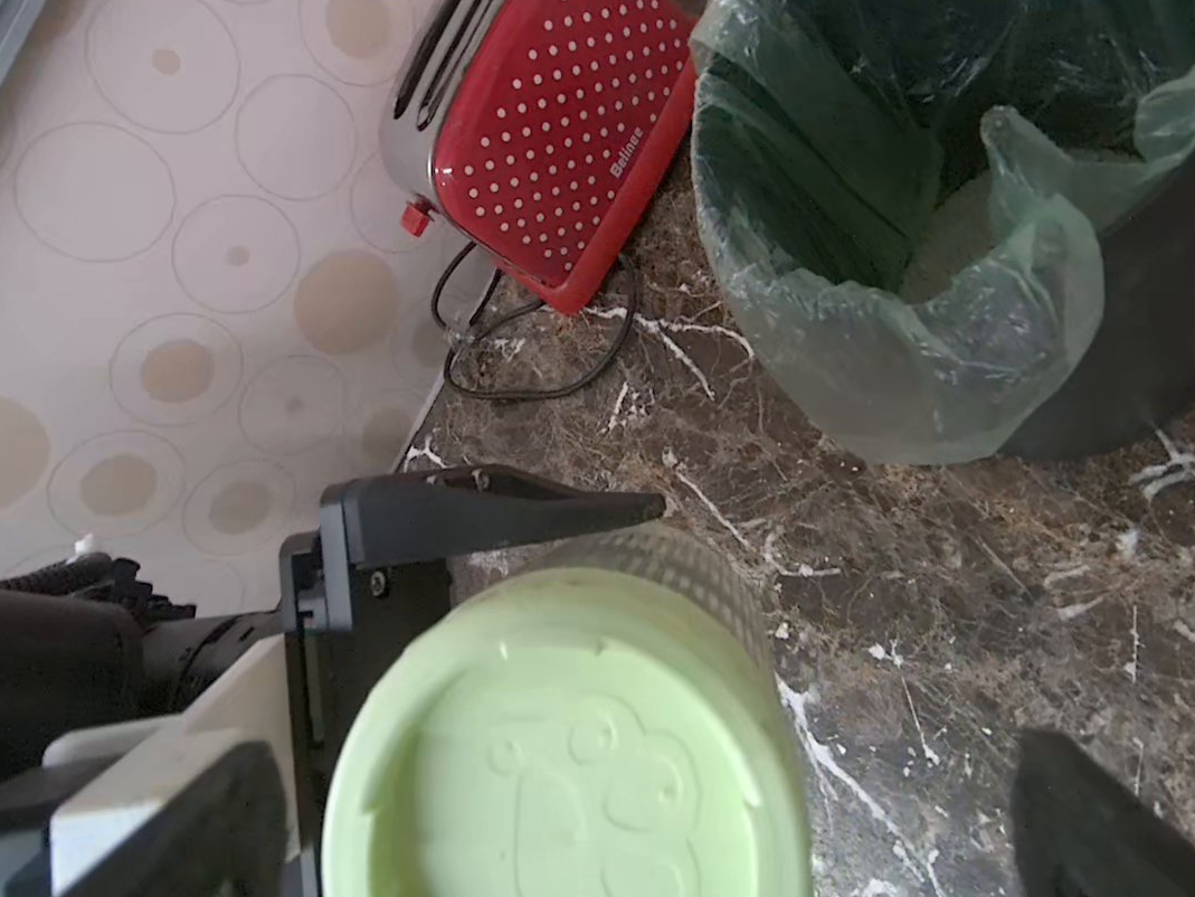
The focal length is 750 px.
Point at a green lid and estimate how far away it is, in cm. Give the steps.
Location: (565, 832)
Opposite edges: (329, 796), (804, 796)
Apparent size = 804 - 329 = 475 px
Actual size ≈ 7.7 cm
Depth = focal length * actual size / apparent size = 750 * 7.7 / 475 = 12.2 cm
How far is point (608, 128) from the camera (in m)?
0.626
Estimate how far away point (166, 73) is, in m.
0.593
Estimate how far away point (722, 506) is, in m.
0.546
